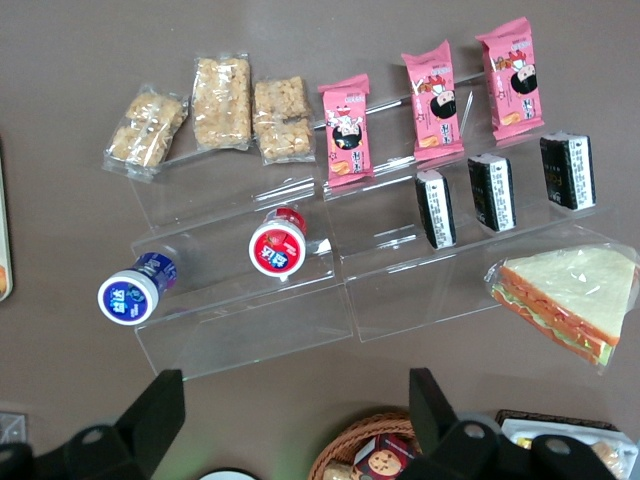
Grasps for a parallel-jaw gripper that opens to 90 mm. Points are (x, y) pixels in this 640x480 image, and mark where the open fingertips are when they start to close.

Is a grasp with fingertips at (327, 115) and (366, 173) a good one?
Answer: No

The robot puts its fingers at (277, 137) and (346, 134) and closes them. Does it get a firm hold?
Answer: No

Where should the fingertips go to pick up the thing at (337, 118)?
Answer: [[318, 140], [373, 136]]

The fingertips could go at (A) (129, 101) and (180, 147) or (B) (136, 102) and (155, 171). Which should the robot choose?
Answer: A

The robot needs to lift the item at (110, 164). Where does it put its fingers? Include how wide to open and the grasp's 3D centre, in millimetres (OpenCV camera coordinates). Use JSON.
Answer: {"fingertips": [[116, 117], [179, 151]], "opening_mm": 87, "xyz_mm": [-226, -136, 492]}

